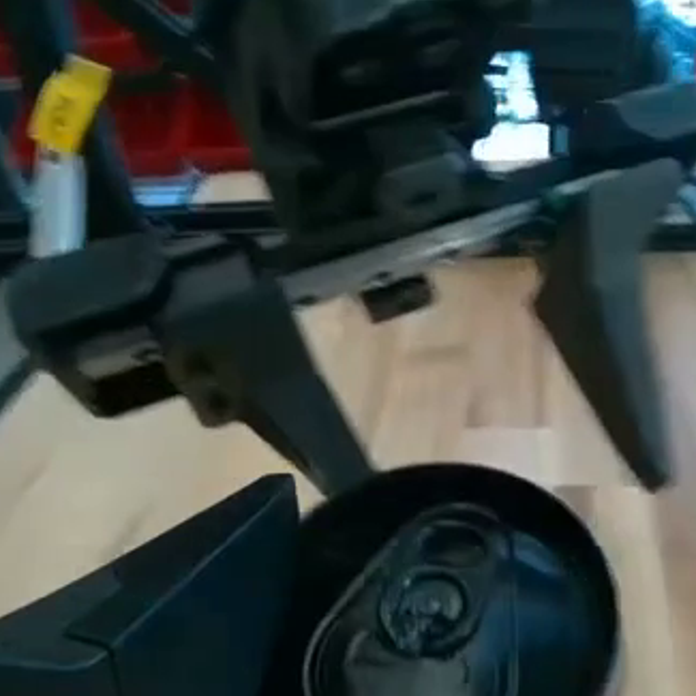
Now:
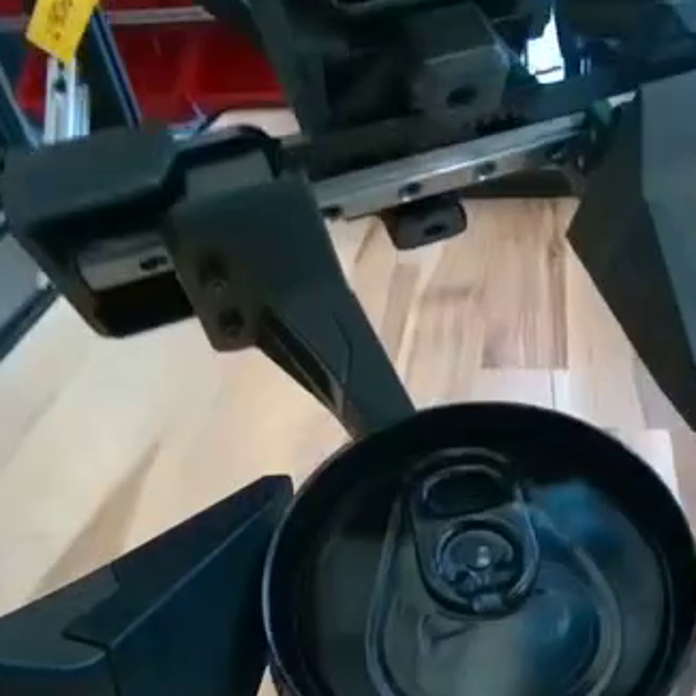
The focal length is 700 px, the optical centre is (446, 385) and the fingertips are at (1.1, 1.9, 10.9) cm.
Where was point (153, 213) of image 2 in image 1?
[143, 315]
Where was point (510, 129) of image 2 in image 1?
[471, 216]
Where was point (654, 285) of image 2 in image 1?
[603, 361]
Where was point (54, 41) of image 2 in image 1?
[56, 138]
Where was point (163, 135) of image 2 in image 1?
[159, 251]
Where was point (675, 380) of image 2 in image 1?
[629, 446]
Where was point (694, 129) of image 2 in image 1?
[637, 218]
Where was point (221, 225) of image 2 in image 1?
[206, 327]
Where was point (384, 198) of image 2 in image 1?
[355, 284]
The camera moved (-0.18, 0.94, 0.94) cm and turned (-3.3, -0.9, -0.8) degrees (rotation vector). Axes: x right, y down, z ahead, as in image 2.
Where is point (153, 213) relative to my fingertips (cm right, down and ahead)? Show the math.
Match in image 1: (143, 315)
Lens distortion: small
Without the rotation = (143, 315) rotated by (3.3, 0.9, 0.8) degrees = (155, 270)
Parallax in y = 270 - 213 = 57 px
Pixels from centre = 270 - 385 = -115 px
Depth = (focal length * move down - pixels from centre * move ahead) / parallax = (700 * 0.94 - (-115) * 0.94) / 57 = (658 - (-108.1)) / 57 = 766.1 / 57 = 13.4 cm
Right of the camera = (x - centre x) * depth / focal length = (153 - 446) * 13.4 / 700 = -5.6 cm
Down from the camera = (y - centre y) * depth / focal length = (213 - 385) * 13.4 / 700 = -3.3 cm
From the fingertips = (right, down, depth) - fingertips = (-5.6, -3.3, 13.4) - (1.1, 1.9, 10.9) = (-6.7, -5.2, 2.5) cm
Between the fingers? no
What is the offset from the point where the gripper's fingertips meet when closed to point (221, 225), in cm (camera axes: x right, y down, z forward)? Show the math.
Match in image 1: (206, 327)
Lens distortion: small
Without the rotation = (206, 327) rotated by (3.3, 0.9, 0.8) degrees = (218, 283)
Parallax in y = 283 - 225 = 58 px
Pixels from centre = 283 - 385 = -102 px
Depth = (focal length * move down - pixels from centre * move ahead) / parallax = (700 * 0.94 - (-102) * 0.94) / 58 = (658 - (-95.88)) / 58 = 753.88 / 58 = 13.0 cm
Right of the camera = (x - centre x) * depth / focal length = (221 - 446) * 13.0 / 700 = -4.2 cm
Down from the camera = (y - centre y) * depth / focal length = (225 - 385) * 13.0 / 700 = -3.0 cm
From the fingertips = (right, down, depth) - fingertips = (-4.2, -3.0, 13.0) - (1.1, 1.9, 10.9) = (-5.3, -4.9, 2.1) cm
Between the fingers? no
